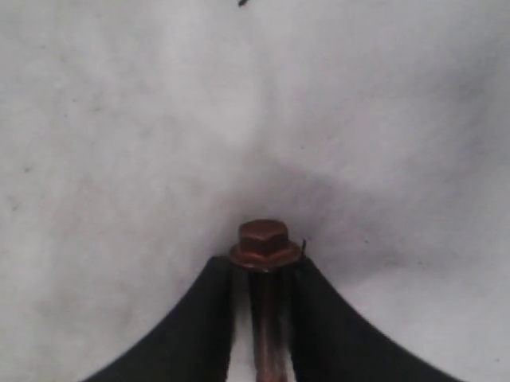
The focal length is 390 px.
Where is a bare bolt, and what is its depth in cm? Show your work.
Position in the image: (263, 247)
Edge pixels: (230, 257), (287, 235)
Size in pixels = √((287 − 230)² + (257 − 235)²) = 61 px
True size ≈ 1.8 cm
Depth = focal length × true size / size in pixels = 390 × 1.8 / 61 = 11.5 cm
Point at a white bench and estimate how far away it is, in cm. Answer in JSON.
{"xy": [120, 119], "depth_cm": 11.9}
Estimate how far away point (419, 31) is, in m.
0.125
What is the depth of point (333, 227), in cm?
12.9
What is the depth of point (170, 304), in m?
0.127
